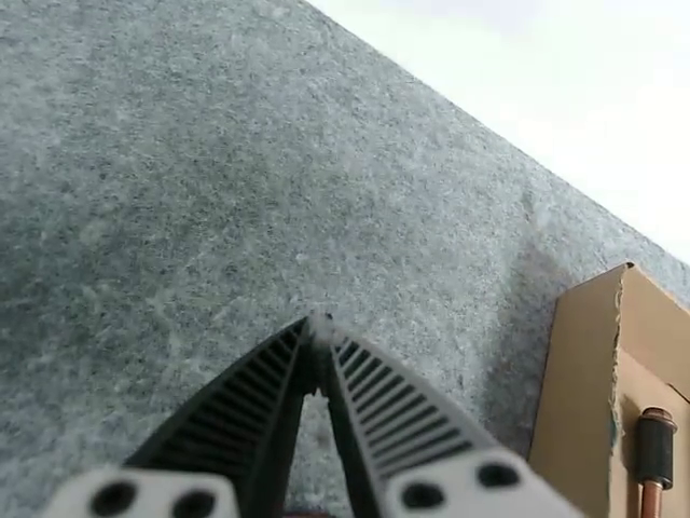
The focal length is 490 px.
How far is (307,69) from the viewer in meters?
0.296

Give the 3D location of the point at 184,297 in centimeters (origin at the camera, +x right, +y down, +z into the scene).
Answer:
(-6.5, 1.6, 19.9)

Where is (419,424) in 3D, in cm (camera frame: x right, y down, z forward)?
(1.3, 2.9, 8.6)

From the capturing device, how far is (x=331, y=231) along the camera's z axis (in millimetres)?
251

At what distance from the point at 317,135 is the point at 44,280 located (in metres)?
0.156

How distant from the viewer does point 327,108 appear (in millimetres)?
289

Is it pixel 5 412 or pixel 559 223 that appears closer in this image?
pixel 5 412

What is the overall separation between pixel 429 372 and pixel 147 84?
0.197 m

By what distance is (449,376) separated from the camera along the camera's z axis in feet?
0.813

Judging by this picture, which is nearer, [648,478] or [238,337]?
[238,337]

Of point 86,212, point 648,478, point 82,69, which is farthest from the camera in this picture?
point 648,478

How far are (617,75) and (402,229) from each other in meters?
0.180

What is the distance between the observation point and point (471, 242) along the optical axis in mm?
302

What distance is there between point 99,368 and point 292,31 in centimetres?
22.9

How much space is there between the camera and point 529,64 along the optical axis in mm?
323

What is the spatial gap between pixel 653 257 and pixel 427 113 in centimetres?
23.2

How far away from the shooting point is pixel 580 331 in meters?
0.281

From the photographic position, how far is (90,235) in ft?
0.627

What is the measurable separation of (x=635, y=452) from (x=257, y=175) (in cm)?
26.9

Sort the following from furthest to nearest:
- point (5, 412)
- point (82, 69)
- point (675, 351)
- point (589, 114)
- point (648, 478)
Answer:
1. point (589, 114)
2. point (675, 351)
3. point (648, 478)
4. point (82, 69)
5. point (5, 412)

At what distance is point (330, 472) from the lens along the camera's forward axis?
19.7 cm

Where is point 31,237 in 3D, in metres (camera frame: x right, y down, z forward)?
(-0.116, -0.007, 0.180)

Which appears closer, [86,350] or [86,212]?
[86,350]
